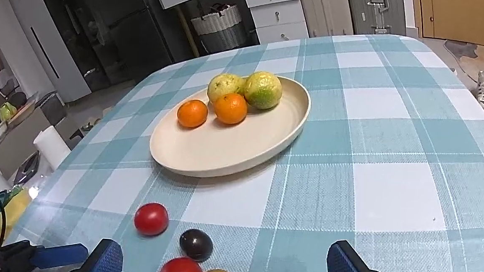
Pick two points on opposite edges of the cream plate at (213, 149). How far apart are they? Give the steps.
Physical span ≈ 18.8 cm
Opposite edges: (149, 142), (307, 117)
Span in the image = sqrt((307 - 149)^2 + (142 - 117)^2) = 160 px
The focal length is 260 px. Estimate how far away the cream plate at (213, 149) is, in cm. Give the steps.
Depth = focal length * physical span / span in the image = 260 * 18.8 / 160 = 30.6 cm
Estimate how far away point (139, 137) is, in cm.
39.3
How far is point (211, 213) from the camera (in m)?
0.229
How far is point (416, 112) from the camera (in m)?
0.232
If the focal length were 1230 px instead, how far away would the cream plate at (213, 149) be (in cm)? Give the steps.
Depth = focal length * physical span / span in the image = 1230 * 18.8 / 160 = 144.5 cm
